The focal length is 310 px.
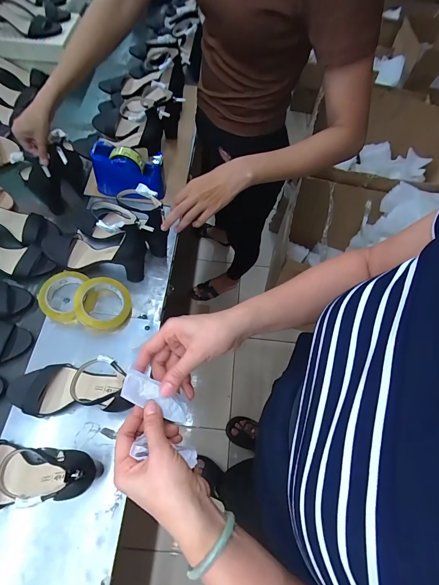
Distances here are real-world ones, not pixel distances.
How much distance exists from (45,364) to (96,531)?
0.291m

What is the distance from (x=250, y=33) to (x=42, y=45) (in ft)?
2.737

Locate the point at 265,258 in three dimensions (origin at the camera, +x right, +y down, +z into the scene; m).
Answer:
(0.279, -0.202, 1.876)

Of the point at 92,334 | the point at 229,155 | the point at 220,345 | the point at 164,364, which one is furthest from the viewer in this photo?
the point at 229,155

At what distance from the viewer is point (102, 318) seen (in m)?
0.651

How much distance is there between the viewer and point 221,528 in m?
0.281

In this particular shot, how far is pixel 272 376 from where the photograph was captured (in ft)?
4.254

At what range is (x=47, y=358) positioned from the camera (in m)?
0.591

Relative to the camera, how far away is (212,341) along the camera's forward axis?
341 millimetres

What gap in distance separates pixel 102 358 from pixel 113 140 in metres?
0.669

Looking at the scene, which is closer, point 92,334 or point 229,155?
point 92,334

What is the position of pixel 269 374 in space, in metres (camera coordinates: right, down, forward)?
(0.210, 0.342, 1.299)

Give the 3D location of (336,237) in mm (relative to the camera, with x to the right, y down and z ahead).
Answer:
(553, -260, 1466)

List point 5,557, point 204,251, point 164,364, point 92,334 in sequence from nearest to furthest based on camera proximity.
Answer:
point 164,364, point 5,557, point 92,334, point 204,251

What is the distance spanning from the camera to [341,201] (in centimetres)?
125.7

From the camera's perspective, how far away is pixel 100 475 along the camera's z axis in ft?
1.699

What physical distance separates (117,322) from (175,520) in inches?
16.56

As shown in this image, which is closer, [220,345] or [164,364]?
[220,345]

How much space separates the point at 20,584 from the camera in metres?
0.446

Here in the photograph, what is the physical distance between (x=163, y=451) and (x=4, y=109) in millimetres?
1093

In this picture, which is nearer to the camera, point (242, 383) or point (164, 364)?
point (164, 364)

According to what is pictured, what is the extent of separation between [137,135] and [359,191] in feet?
2.770

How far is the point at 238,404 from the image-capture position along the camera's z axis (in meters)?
1.294
